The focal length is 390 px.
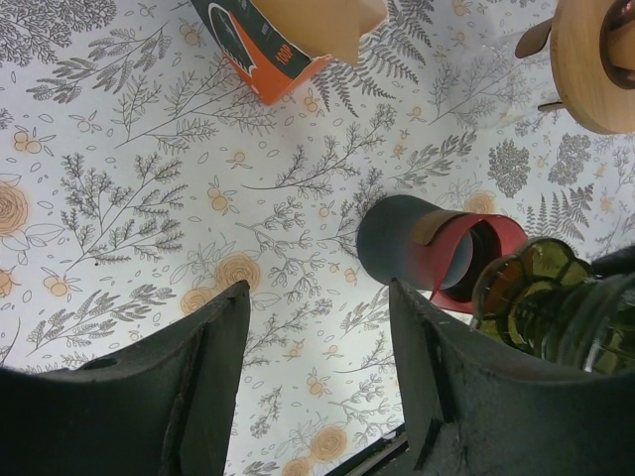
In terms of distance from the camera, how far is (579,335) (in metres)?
0.158

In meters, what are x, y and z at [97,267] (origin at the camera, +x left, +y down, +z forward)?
(0.178, 0.022, 0.304)

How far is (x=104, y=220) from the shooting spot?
0.302m

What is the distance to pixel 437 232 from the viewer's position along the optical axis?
279mm

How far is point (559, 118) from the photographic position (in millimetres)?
436

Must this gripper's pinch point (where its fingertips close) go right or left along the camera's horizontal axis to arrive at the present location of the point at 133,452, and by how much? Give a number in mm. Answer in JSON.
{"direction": "left", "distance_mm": 29}

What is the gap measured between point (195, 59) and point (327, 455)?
391 millimetres

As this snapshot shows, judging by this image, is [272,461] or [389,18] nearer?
[389,18]

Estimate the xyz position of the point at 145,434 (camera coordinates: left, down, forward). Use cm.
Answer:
(2.9, 3.2, 6.2)

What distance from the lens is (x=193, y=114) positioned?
0.312 meters

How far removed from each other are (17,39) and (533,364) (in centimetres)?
35.9

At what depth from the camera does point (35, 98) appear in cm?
27.6

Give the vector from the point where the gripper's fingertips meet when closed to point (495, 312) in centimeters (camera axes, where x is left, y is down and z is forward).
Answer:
(-9.8, 2.2, 6.8)

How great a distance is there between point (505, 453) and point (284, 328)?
1.029 ft

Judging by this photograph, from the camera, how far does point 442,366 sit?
84mm

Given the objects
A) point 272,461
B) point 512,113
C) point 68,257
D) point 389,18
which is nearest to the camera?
point 68,257

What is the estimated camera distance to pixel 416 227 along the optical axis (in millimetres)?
304

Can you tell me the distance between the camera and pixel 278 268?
35.3 centimetres

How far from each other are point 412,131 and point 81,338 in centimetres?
34.2

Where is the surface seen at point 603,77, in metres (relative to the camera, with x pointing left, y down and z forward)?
(-0.189, -0.109, 0.259)

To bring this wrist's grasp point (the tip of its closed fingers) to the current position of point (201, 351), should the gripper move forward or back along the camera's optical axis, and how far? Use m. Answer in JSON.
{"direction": "back", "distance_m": 0.060}

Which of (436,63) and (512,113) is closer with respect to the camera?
(436,63)

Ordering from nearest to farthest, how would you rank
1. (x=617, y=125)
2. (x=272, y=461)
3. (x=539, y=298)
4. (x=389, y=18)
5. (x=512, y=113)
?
(x=539, y=298) → (x=617, y=125) → (x=389, y=18) → (x=272, y=461) → (x=512, y=113)

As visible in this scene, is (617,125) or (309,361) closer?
(617,125)

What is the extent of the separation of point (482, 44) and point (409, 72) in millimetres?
91

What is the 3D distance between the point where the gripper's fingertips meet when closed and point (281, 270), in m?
0.208

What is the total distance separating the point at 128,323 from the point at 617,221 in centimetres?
57.1
